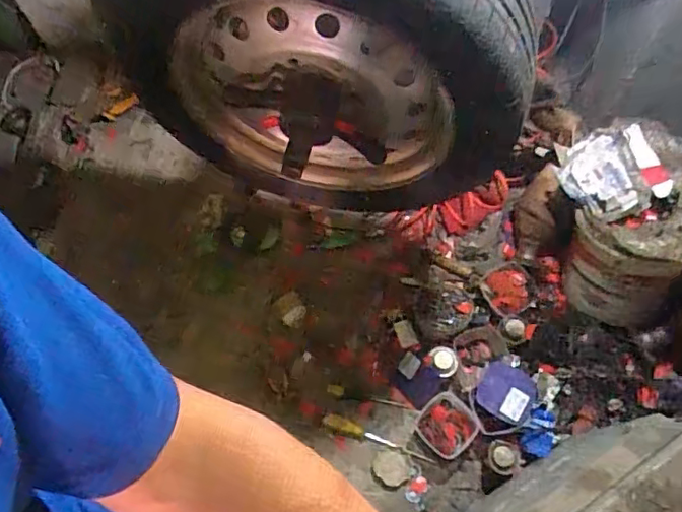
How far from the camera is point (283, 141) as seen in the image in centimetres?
96.8

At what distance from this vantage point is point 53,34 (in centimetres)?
157.1

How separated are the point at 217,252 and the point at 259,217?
14.3 centimetres

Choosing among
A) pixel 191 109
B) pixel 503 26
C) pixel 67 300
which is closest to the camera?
pixel 67 300

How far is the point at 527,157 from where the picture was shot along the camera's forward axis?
1640 millimetres

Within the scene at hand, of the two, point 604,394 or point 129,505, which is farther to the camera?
point 604,394

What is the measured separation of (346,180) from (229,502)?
0.777 metres

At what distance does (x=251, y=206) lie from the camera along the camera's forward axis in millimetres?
1490

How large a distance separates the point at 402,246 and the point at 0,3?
51.43 inches

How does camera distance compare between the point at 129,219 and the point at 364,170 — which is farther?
the point at 129,219

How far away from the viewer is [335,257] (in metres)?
1.489

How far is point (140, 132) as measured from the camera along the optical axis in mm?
1558

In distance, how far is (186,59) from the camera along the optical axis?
2.836 feet

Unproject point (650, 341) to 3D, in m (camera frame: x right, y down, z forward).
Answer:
(0.717, 0.199, 1.335)

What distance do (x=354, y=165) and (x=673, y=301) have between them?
2.601 feet

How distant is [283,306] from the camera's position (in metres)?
1.441

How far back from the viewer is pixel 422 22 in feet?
2.388

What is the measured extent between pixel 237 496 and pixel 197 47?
0.681m

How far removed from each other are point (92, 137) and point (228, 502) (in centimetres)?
146.9

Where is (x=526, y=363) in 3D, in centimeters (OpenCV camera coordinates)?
(42.0, 24.3, 130.6)

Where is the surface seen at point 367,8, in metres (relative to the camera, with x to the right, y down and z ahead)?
(0.034, -0.313, 0.728)

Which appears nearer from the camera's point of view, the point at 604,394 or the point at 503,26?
the point at 503,26

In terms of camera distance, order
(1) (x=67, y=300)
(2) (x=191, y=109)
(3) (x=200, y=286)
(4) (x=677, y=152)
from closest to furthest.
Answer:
(1) (x=67, y=300)
(2) (x=191, y=109)
(4) (x=677, y=152)
(3) (x=200, y=286)
